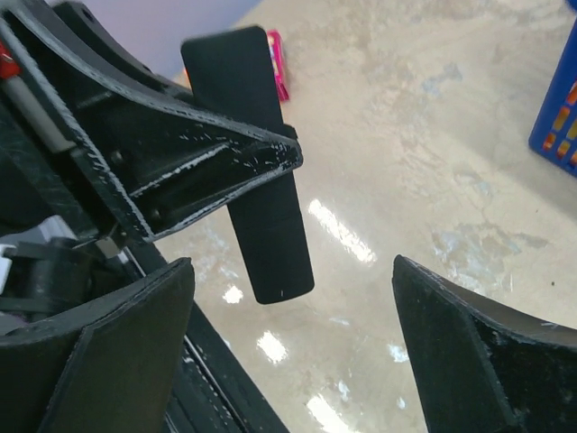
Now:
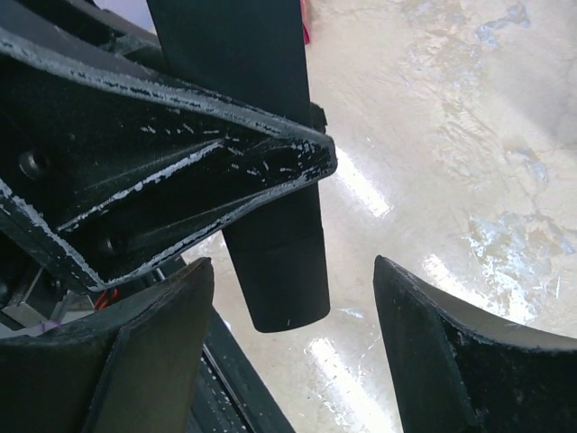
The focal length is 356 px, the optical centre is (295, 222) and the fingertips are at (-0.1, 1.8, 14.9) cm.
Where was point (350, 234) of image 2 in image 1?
[333, 252]
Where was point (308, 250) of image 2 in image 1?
[292, 229]
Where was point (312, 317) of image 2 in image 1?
[300, 291]
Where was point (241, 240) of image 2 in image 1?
[243, 220]
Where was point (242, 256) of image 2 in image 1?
[245, 233]
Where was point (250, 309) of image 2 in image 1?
[251, 280]
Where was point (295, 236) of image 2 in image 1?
[281, 217]
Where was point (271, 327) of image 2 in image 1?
[269, 297]
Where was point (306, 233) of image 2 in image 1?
[288, 214]
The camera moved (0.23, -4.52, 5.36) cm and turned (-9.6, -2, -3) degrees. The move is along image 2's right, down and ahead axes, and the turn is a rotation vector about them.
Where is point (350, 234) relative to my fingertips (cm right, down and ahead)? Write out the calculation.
Match in image 1: (333, 252)
Lens distortion: small
Corrected for the turn = (333, 252) rotated by (9.6, 2, 3) degrees = (346, 195)
Shift in y = 195 - 234 = -39 px
Pixels from centre = 195 - 222 = -27 px
Depth = (focal length * move down - pixels from centre * move ahead) / shift = (356 * (-4.52) - (-27) * 5.36) / (-39) = (-1609.12 - (-144.72)) / (-39) = -1464.4 / (-39) = 37.5 cm
Right of the camera: about 5.7 cm
Down from the camera: about 1.4 cm
Offset = (right, down, depth) - fingertips = (5.7, 1.4, 37.5) - (-0.1, 1.8, 14.9) = (5.8, -0.4, 22.6) cm
Between the fingers? no
